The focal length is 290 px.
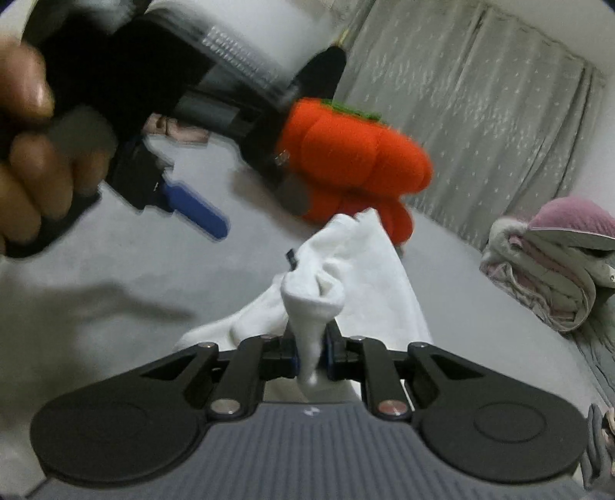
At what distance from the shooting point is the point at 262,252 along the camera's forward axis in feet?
1.366

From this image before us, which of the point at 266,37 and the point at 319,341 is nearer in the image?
the point at 319,341

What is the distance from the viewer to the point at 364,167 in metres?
0.434

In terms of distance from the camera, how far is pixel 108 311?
7.71 inches

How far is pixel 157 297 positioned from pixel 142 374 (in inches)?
8.33

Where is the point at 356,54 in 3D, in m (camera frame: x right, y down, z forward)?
(0.471, -2.042, 2.349)

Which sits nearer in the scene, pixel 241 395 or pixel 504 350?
pixel 241 395

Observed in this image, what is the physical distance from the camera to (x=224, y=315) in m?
0.269

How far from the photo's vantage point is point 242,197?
0.580 metres

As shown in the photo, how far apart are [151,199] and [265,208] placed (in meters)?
0.439

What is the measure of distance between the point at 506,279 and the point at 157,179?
3.513 ft

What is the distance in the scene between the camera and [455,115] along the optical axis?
208.8cm

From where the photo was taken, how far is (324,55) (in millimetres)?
2285

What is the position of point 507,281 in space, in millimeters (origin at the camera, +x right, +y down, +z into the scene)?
(712, 97, 843)

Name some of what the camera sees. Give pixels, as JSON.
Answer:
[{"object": "white garment", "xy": [346, 269]}]

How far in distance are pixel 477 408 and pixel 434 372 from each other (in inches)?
0.76

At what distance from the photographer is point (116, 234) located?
28.9cm

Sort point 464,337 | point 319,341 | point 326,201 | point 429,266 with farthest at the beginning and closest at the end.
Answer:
point 429,266 > point 326,201 > point 464,337 > point 319,341
